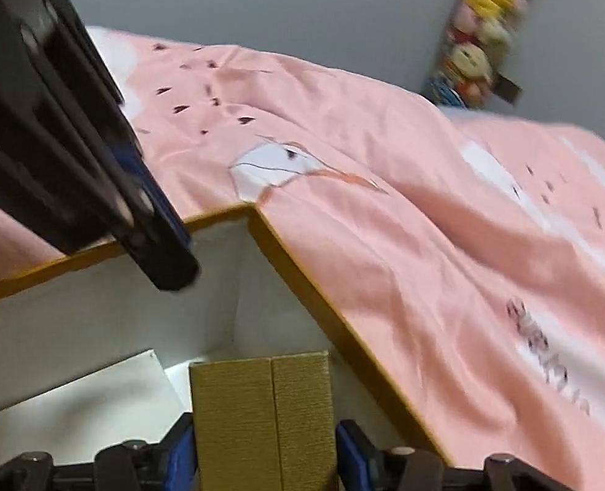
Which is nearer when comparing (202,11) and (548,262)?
(548,262)

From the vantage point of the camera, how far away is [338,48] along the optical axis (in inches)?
59.73

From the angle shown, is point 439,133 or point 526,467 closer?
point 526,467

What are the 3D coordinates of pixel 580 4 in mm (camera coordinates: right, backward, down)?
(1031, -1312, -941)

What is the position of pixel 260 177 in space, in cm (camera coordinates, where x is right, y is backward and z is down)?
(-2.9, -33.0, -5.0)

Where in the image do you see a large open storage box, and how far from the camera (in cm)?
(44,328), 17.9 cm

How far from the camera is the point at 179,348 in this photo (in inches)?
9.78

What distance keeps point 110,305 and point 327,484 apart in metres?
0.131

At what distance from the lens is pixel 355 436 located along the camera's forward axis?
111mm

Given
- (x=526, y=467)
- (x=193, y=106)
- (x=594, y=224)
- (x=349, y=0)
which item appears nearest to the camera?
(x=526, y=467)

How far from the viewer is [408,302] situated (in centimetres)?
29.4

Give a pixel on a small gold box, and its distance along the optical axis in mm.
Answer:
(265, 445), 114 mm

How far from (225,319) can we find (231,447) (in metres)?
0.144

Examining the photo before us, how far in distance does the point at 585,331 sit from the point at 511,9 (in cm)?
159.2

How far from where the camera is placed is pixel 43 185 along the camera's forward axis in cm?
8.8

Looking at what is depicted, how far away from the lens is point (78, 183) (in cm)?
9.2

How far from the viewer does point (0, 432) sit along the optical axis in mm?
182

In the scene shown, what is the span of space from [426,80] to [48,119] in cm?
196.1

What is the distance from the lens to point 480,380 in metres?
0.281
